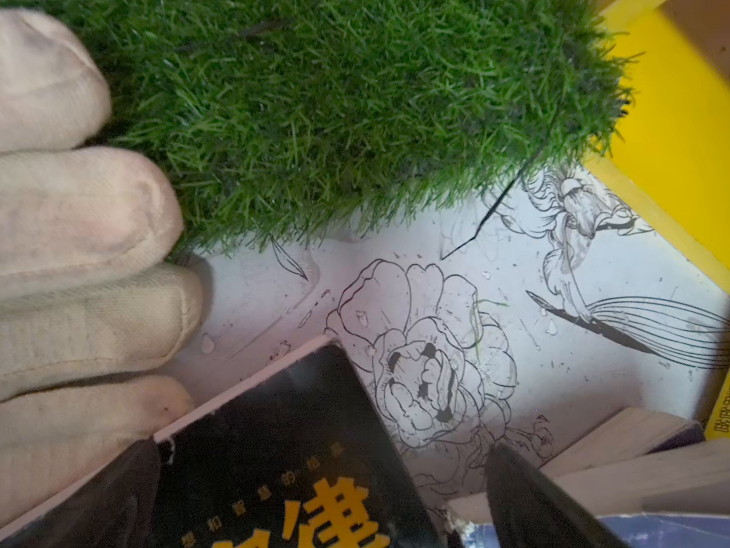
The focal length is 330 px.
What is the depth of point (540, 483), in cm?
7.3
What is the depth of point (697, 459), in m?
0.146
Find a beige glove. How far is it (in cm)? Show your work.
Location: (19, 293)
Edge pixels: (31, 12), (31, 506)
Size in pixels = 506 - 12 = 494 px
True size ≈ 13.2 cm
Depth = focal length × true size / size in pixels = 330 × 13.2 / 494 = 8.8 cm
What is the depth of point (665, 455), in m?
0.150
